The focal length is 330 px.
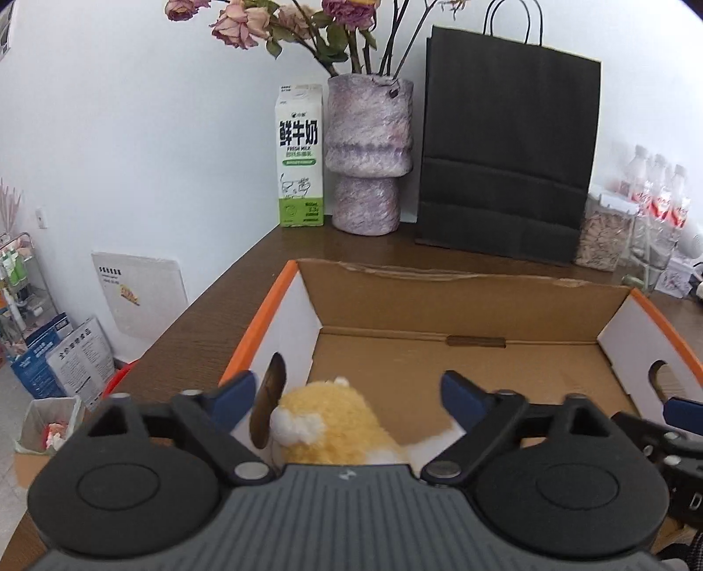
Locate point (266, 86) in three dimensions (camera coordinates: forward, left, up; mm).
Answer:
(510, 153, 386)

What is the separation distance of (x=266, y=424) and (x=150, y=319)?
3.137 ft

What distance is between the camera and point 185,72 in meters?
0.512

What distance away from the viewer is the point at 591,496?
40 millimetres

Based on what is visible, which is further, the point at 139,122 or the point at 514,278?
the point at 139,122

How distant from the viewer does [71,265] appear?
0.921 metres

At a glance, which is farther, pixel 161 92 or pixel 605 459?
pixel 161 92

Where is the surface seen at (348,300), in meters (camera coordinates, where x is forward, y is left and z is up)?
(0.278, 0.000, -0.005)

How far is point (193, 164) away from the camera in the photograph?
0.624 meters

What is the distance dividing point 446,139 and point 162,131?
609mm

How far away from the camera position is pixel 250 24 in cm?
27.8

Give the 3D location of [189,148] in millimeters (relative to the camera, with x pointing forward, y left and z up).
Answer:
(606, 349, 317)

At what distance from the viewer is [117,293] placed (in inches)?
35.68

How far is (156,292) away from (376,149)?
30.21 inches

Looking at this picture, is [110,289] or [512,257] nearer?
[512,257]

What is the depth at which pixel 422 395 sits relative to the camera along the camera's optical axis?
0.239m

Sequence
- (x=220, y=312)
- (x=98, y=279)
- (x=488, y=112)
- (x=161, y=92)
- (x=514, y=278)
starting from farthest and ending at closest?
(x=98, y=279), (x=161, y=92), (x=488, y=112), (x=220, y=312), (x=514, y=278)

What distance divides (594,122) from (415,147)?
0.284 metres

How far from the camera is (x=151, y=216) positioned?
71.9 centimetres

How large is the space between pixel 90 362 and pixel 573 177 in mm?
1559

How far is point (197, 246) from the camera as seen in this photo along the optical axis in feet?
2.402

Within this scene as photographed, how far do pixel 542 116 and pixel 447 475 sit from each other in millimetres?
474

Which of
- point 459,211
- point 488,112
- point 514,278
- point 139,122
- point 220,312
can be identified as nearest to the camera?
point 514,278
